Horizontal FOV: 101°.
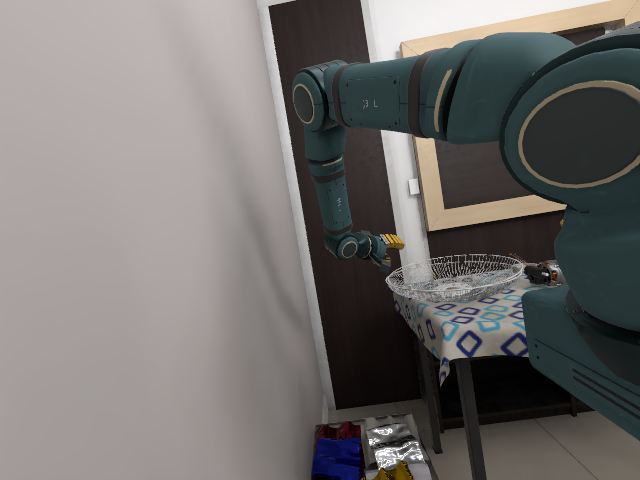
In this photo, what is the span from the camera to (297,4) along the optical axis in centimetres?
143.7

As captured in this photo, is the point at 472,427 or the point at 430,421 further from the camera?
the point at 430,421

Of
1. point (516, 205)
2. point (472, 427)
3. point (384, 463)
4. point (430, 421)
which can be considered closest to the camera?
point (472, 427)

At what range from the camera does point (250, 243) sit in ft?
2.144

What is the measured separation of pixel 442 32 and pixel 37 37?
179.3 cm

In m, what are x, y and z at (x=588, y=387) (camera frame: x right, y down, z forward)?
(0.252, 0.139, 0.249)

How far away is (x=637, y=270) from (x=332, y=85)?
376 mm

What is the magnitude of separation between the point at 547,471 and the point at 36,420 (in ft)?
5.068

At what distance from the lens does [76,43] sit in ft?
0.794

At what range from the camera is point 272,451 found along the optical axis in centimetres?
57.0

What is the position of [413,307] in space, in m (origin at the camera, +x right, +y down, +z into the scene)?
(0.334, 0.241, 0.945)

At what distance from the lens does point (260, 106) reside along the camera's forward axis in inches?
42.33

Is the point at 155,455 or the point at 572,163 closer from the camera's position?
the point at 572,163

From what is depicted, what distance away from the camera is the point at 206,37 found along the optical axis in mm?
582

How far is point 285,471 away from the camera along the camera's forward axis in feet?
2.081

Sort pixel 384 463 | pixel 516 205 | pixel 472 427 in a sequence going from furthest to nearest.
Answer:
pixel 516 205, pixel 384 463, pixel 472 427

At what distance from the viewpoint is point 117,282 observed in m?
0.244

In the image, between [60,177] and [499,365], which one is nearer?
[60,177]

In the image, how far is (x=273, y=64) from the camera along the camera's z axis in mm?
1461

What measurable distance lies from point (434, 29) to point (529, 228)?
3.931 feet

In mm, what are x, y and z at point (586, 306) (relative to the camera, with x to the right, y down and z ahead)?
(232, 58, 230)

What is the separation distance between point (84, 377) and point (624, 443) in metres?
1.797

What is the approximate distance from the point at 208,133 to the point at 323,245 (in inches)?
40.94
